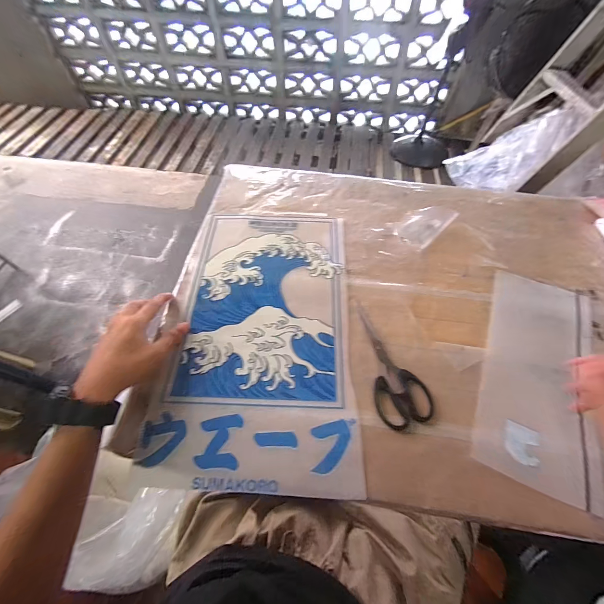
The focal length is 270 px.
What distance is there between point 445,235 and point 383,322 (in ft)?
0.721

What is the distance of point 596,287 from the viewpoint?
43.9 cm

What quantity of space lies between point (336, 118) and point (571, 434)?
2496 mm

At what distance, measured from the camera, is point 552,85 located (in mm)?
1013

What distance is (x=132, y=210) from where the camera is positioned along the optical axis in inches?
63.03

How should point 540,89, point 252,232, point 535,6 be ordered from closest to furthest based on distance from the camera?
point 252,232, point 540,89, point 535,6

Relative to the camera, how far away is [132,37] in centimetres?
192.9

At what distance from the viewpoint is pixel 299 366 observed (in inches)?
14.47

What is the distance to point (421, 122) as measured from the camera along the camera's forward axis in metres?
2.025

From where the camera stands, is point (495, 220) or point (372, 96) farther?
point (372, 96)

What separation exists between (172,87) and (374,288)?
8.710ft

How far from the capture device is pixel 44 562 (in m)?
0.265

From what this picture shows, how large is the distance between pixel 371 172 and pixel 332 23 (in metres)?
0.977

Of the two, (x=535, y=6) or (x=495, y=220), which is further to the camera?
(x=535, y=6)

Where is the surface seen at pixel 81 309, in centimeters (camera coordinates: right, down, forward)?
(-104.9, 3.5, 129.8)

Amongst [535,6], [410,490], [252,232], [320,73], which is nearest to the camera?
[410,490]

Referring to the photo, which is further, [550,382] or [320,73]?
[320,73]

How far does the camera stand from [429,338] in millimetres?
388

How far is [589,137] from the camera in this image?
85.4cm

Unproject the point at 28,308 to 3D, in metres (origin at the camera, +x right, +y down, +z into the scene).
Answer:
(-1.328, 0.029, 1.324)

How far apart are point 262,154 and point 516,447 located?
2.183 metres

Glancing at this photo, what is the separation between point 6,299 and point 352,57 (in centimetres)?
253.3

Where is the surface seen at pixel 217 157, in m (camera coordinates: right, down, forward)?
(-0.620, -1.053, 1.995)
